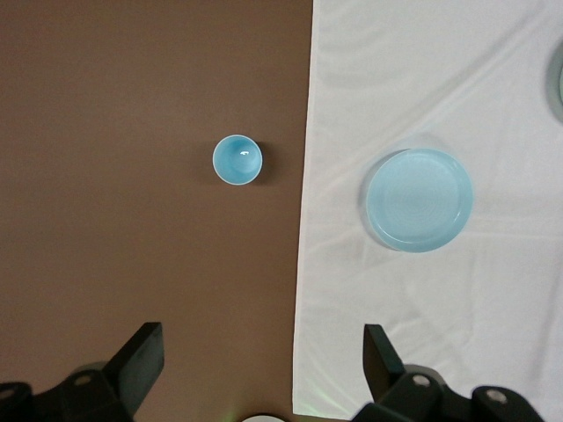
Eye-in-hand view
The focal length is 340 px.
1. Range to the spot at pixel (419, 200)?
Estimated at 23.8 inches.
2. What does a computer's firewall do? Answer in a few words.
Filters network traffic
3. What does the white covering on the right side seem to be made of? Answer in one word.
Fabric
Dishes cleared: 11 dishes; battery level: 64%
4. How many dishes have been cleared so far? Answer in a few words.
11 dishes
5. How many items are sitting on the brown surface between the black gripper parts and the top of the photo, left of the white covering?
There is one item there.
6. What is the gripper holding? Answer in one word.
Nothing
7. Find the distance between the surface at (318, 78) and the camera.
I'd estimate 22.7 inches.
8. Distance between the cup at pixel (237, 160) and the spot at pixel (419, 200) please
13.0 inches
